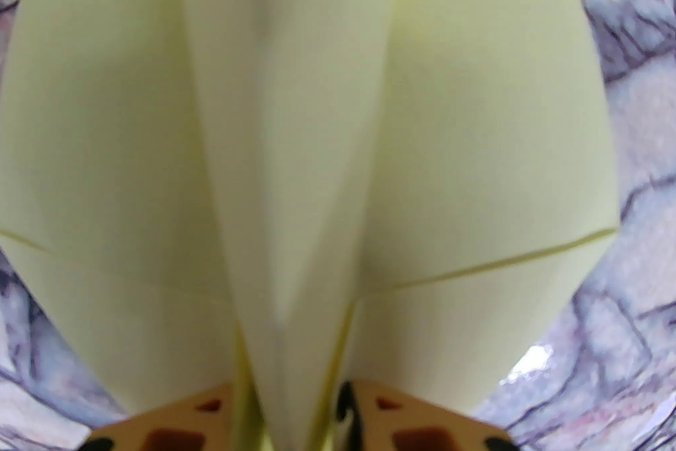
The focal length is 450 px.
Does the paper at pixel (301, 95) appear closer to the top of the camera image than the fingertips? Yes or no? yes
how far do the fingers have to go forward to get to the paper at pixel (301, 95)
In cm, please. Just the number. 1.9
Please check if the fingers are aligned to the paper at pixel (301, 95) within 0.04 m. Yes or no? no
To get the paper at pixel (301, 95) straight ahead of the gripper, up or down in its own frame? up
